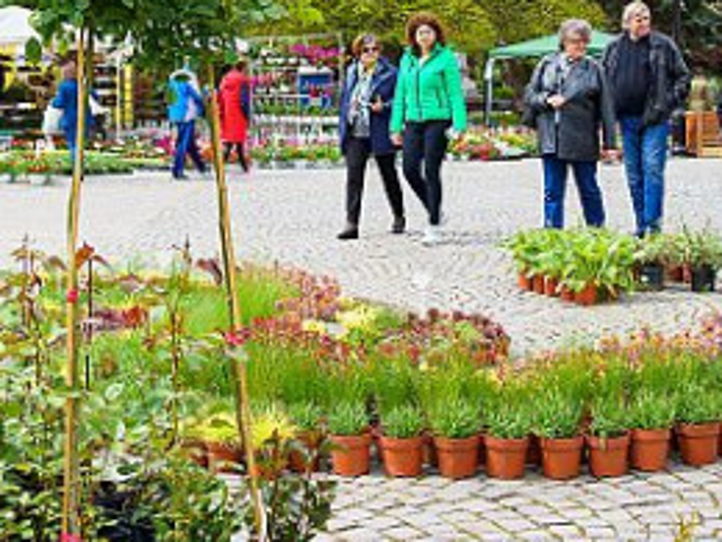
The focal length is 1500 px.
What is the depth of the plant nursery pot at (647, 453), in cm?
607.4
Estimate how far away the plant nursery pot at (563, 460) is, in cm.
596.1
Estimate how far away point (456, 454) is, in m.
5.99
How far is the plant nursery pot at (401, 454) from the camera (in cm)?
602.0
